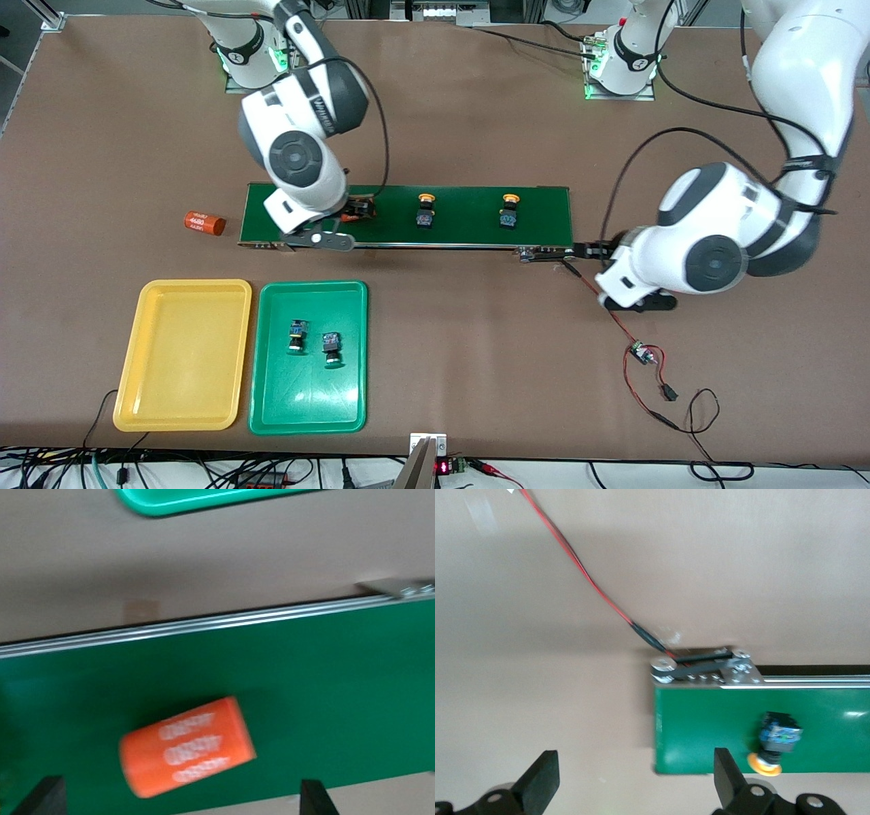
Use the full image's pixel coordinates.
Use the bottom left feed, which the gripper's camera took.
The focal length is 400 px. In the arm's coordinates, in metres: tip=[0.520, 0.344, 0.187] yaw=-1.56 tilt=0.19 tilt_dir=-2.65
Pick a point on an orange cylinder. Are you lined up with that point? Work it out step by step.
Orange cylinder: pixel (187, 748)
Going straight down, the gripper lands at: (180, 679)
Error right in the image ≈ 0.003 m
Error up in the image ≈ -0.035 m
Image right, in the arm's axes = (cos(yaw), sin(yaw)) = (cos(-1.56), sin(-1.56)) = (0.011, -1.000)
Image up, in the arm's axes = (-sin(yaw), cos(yaw)) = (1.000, 0.011)
Move = error right * image right + error up * image up = 0.003 * (0.011, -1.000) + (-0.035) * (1.000, 0.011) = (-0.035, -0.003) m
Goal = tip + move = (0.520, 0.344) + (-0.035, -0.003) = (0.485, 0.341) m
Distance to move = sqrt((-0.035)^2 + (-0.003)^2) = 0.035 m
Lined up (within 0.02 m)? 0.035 >= 0.02, so no
